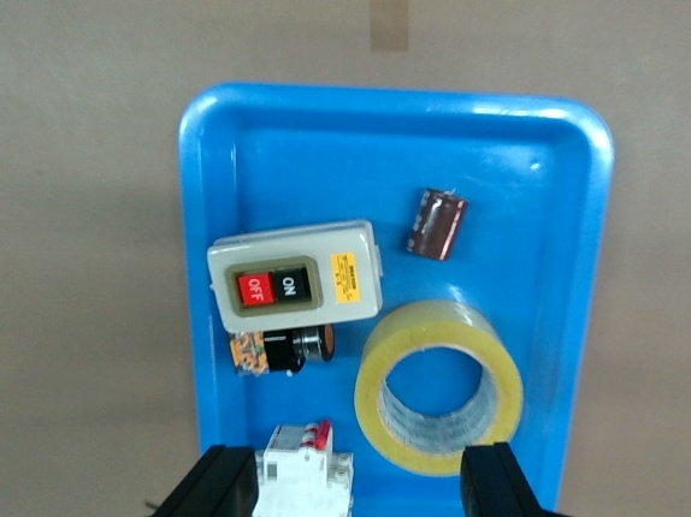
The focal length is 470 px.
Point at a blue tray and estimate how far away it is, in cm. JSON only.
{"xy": [273, 156], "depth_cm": 31.0}
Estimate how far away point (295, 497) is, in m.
0.337
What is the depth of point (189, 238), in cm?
29.3
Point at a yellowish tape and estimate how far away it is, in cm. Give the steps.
Location: (424, 444)
Edges: (364, 431), (501, 343)
Size in pixels = √((501 - 364)² + (431 - 343)²) = 163 px
True size ≈ 10.7 cm
Distance = focal length × true size / size in pixels = 470 × 10.7 / 163 = 30.9 cm
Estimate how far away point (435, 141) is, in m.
0.305
